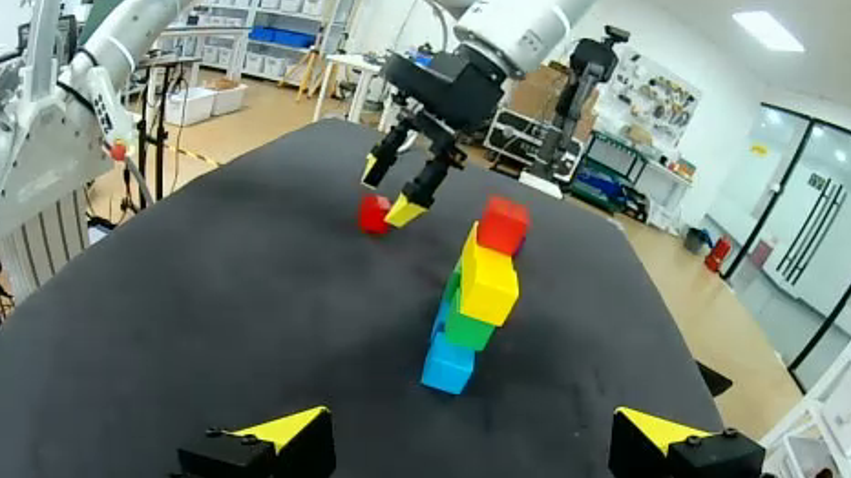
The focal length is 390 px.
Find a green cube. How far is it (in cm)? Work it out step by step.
Location: (468, 332)
Edges: (449, 310), (484, 345)
Size in the image = sqrt((484 - 449)^2 + (345 - 310)^2) = 49 px
Physical size ≈ 3.5 cm
Distance from the camera = focal length * physical size / size in the image = 390 * 3.5 / 49 = 27.9 cm
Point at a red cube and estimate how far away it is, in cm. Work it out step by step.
Location: (504, 218)
Edges: (495, 248), (511, 202)
Size in the image = sqrt((511 - 495)^2 + (248 - 202)^2) = 49 px
Physical size ≈ 3.8 cm
Distance from the camera = focal length * physical size / size in the image = 390 * 3.8 / 49 = 30.2 cm
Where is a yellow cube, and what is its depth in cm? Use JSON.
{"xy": [488, 296], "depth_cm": 25.0}
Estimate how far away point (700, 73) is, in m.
3.677
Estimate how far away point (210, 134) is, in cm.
211.4
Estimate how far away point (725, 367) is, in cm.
221.4
